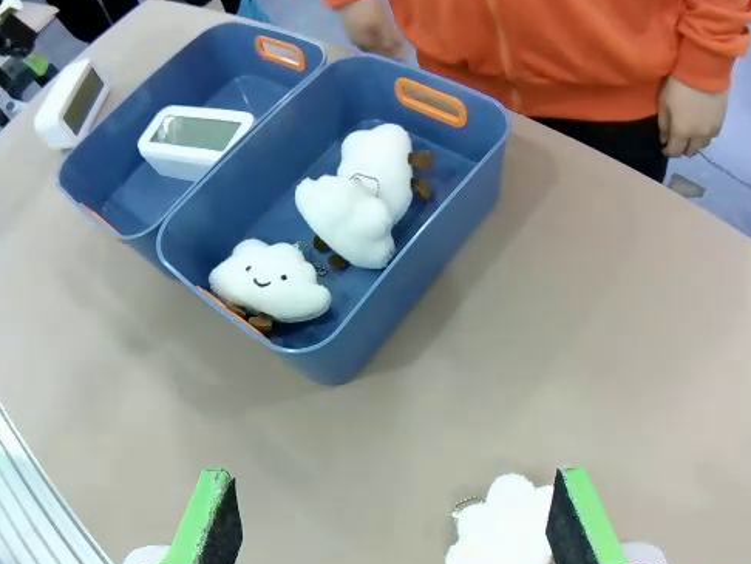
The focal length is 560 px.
length of the smiling plush: 100 mm.
depth at the smiling plush: 454 mm.
